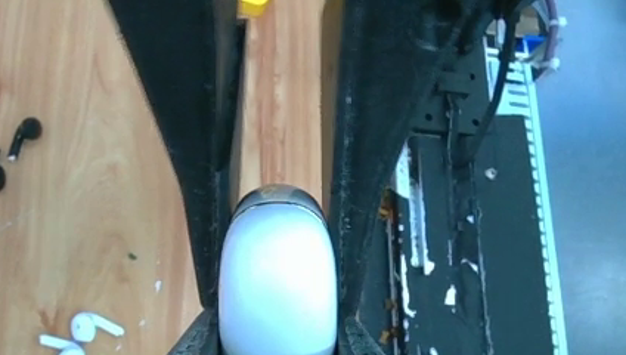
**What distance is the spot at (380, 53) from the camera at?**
around 106 millimeters

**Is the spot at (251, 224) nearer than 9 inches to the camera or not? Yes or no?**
yes

